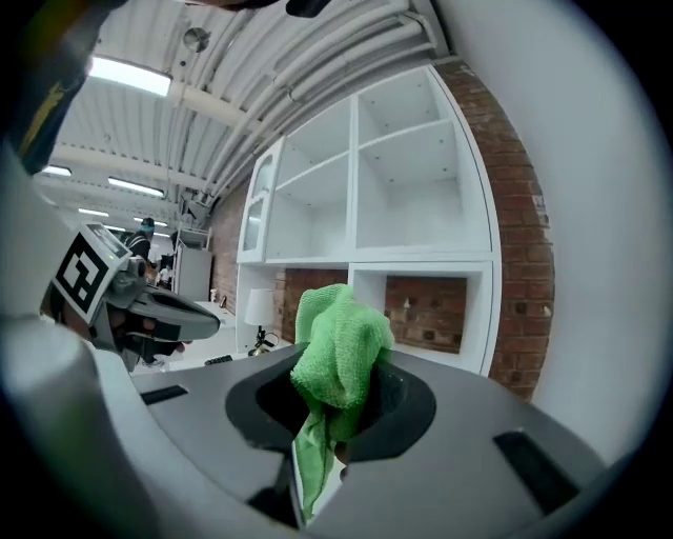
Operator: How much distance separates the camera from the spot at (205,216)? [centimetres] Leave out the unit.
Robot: 316.6
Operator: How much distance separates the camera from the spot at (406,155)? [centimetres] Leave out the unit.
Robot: 38.3
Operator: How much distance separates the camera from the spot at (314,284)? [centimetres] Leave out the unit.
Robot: 85.2
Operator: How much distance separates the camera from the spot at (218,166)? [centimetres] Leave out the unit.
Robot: 153.5
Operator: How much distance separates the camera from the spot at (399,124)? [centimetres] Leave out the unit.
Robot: 51.6
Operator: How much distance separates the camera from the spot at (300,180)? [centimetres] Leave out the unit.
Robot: 55.9
